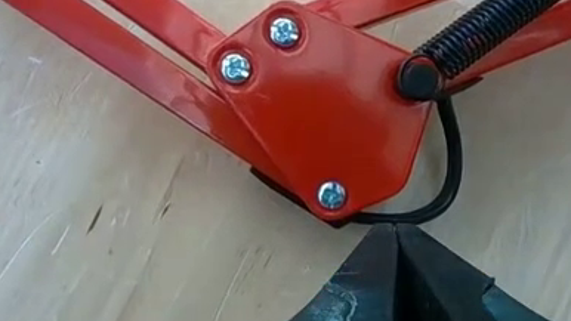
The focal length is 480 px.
<question>Of the surface at column 534, row 293 and the surface at column 500, row 9, which has the smaller depth?</question>
<answer>the surface at column 500, row 9</answer>
<question>Tell me which of the surface at column 30, row 62 and the surface at column 380, row 123 is more distant from the lens.</question>
<answer>the surface at column 30, row 62</answer>
<question>Tell me the distance between the camera and the surface at column 241, row 243. Roughly is fine.</question>
<answer>138 mm</answer>
<question>How distant is the surface at column 500, row 9 from the surface at column 144, row 203? Roughly is fine.</question>
<answer>107 mm</answer>
<question>From this vantage point, how far off is the surface at column 568, row 61? Roughly is fine.</question>
<answer>146 mm</answer>
<question>depth from camera for the surface at column 144, row 203
Roughly is fine.</question>
<answer>141 mm</answer>
<question>What is the direct line distance between the surface at column 30, row 62 and the surface at column 380, row 123? Roughly is fine.</question>
<answer>105 mm</answer>
